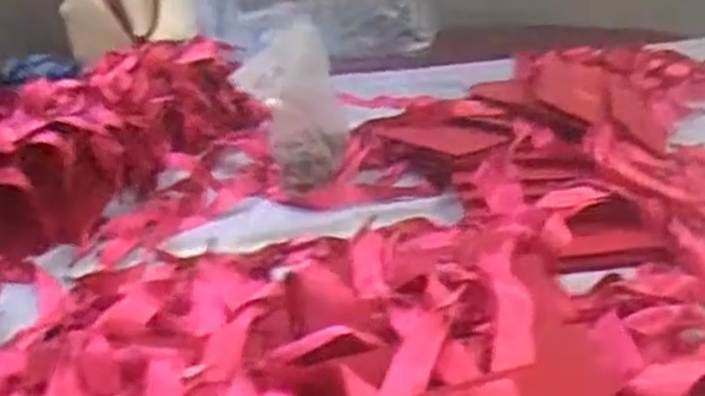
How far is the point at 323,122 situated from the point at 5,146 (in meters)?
0.307

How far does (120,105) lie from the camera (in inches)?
36.05

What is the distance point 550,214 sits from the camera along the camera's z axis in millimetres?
634

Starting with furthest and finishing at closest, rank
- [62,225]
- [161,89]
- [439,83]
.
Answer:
1. [439,83]
2. [161,89]
3. [62,225]

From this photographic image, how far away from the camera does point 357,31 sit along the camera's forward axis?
1.349m

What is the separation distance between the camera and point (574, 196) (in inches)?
27.69

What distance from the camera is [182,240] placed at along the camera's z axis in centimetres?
77.6

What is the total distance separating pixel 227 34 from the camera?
4.145ft

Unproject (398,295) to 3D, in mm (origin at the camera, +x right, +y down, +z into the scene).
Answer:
(26, 55, 470)

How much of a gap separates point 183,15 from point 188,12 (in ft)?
0.044

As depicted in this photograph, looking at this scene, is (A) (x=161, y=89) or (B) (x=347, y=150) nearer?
(B) (x=347, y=150)

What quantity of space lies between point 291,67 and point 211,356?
16.81 inches

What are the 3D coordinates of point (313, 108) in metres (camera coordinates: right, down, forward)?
(-0.040, -0.091, 0.842)

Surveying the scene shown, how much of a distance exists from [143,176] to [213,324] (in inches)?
15.91

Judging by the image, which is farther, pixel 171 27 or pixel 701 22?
pixel 701 22

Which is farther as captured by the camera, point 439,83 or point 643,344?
point 439,83

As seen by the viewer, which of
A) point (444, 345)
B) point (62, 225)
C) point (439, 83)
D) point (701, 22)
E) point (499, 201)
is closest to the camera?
point (444, 345)

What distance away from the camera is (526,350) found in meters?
0.414

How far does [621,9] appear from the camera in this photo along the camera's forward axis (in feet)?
5.204

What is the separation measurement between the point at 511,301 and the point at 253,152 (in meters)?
0.535

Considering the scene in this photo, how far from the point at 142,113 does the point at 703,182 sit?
0.586m

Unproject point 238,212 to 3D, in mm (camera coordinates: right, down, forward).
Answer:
(-113, 14, 828)

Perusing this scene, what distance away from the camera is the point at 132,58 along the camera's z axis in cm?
106.8
